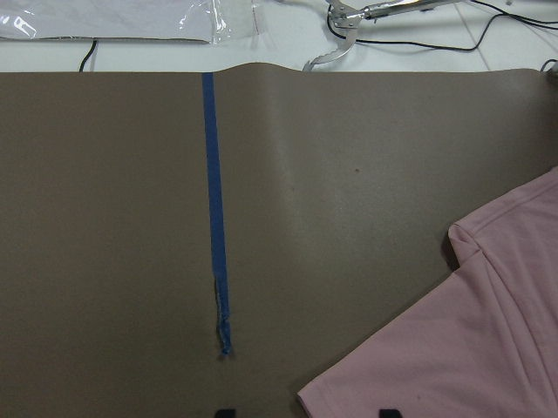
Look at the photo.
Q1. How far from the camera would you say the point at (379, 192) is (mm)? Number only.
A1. 338

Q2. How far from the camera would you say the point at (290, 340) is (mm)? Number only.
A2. 272

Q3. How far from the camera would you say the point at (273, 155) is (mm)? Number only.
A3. 342

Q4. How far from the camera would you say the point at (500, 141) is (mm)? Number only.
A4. 383

